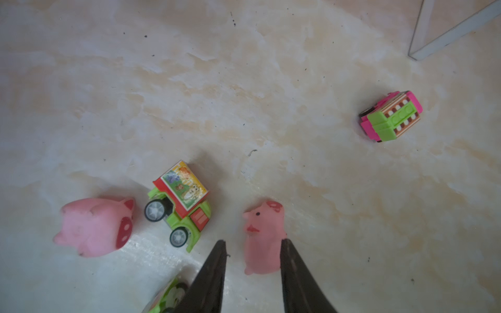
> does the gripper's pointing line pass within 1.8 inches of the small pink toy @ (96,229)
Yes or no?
No.
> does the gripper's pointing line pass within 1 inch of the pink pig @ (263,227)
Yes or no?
Yes.
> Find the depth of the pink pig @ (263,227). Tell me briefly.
I'd say 4.7 inches.
